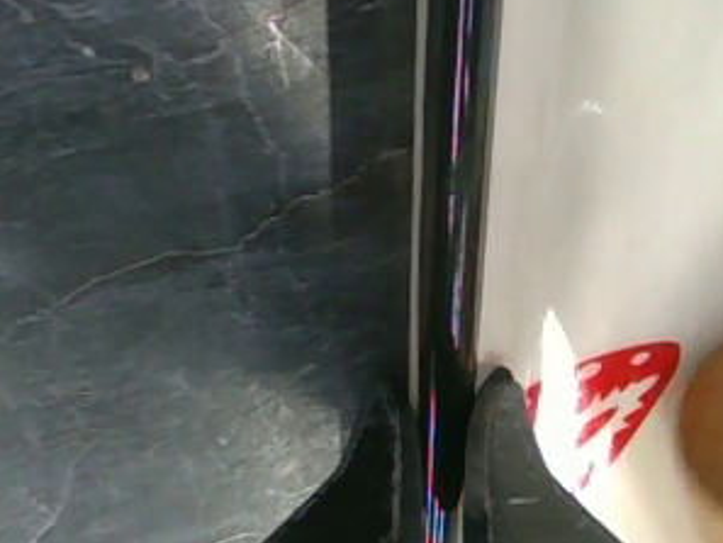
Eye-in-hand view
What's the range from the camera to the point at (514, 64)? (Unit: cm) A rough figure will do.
13
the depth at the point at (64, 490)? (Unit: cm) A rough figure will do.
14
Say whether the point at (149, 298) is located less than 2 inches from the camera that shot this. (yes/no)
No
